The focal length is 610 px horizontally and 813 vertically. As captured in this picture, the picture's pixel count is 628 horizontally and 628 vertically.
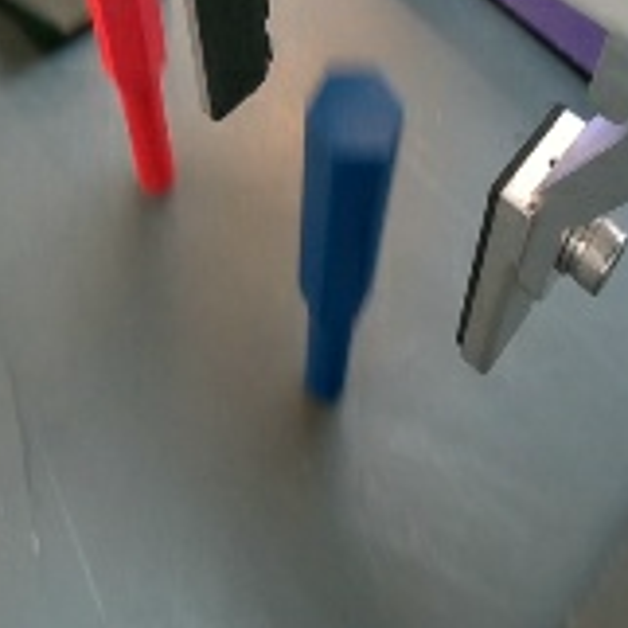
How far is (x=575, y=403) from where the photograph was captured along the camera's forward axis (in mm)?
222

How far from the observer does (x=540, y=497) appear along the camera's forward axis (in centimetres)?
20.7

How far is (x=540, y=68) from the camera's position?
294 mm

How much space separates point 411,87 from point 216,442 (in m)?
0.156

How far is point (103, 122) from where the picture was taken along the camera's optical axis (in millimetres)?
266

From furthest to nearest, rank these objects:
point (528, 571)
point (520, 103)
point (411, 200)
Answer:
point (520, 103)
point (411, 200)
point (528, 571)

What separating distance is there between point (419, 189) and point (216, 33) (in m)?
0.124

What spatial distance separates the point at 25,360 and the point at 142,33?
3.79 inches

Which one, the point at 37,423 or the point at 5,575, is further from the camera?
the point at 37,423

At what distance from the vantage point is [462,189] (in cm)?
26.1

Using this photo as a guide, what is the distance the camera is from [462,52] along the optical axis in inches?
11.65

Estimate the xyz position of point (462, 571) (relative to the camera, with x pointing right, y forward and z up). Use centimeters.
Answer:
(4.8, 19.5, -6.2)

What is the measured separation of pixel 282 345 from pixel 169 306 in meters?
0.045

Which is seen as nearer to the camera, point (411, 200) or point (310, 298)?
point (310, 298)

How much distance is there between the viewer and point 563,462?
0.697 feet

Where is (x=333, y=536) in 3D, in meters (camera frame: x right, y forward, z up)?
(0.006, 0.198, -0.054)

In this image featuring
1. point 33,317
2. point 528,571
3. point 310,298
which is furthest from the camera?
point 33,317

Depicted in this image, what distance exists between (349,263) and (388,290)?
0.270ft

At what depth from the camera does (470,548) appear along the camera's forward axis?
0.199m

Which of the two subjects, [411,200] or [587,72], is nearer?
[411,200]

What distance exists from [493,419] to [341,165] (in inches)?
4.53

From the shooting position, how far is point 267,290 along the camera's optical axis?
235 millimetres

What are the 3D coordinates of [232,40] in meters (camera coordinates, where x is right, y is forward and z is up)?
(-0.022, 0.164, 0.055)
